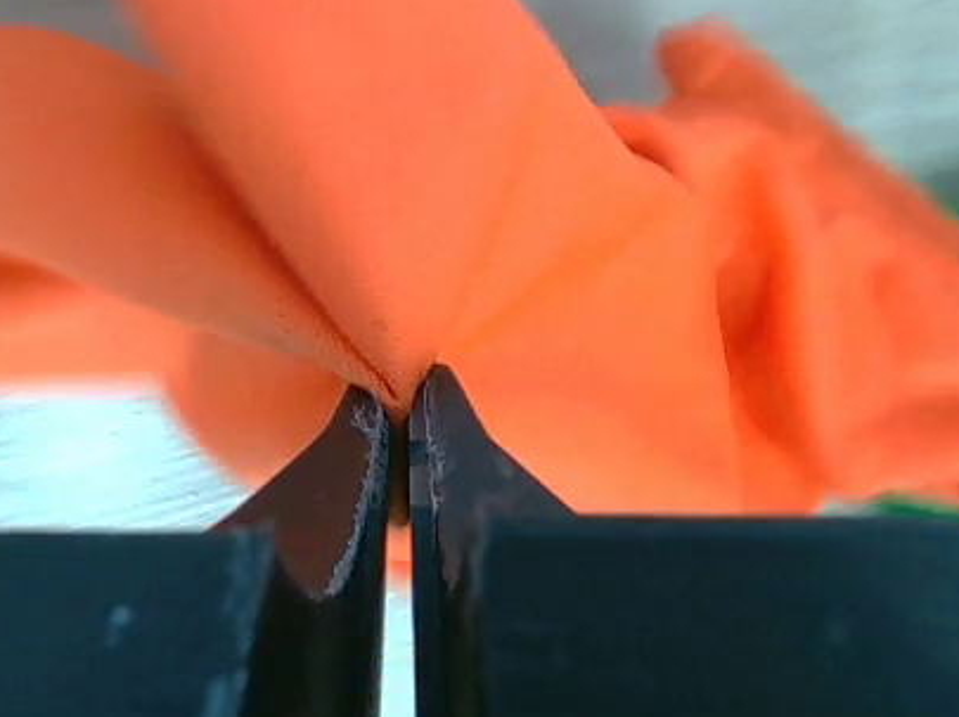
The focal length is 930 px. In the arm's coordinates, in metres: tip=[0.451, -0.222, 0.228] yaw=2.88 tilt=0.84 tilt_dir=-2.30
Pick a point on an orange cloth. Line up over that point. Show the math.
Orange cloth: pixel (882, 363)
Going straight down, the gripper lands at: (148, 235)
Error right in the image ≈ 0.180 m
Error up in the image ≈ -0.030 m
Image right, in the arm's axes = (cos(yaw), sin(yaw)) = (cos(2.88), sin(2.88)) = (-0.966, 0.259)
Image up, in the arm's axes = (-sin(yaw), cos(yaw)) = (-0.259, -0.966)
Move = error right × image right + error up × image up = 0.180 × (-0.966, 0.259) + (-0.030) × (-0.259, -0.966) = (-0.166, 0.076) m
New position = tip + move = (0.451, -0.222) + (-0.166, 0.076) = (0.285, -0.146) m
Length of the move = √((-0.166)² + 0.076²) = 0.183 m
Lined up already (within 0.02 m)? 0.183 ≥ 0.02, so no
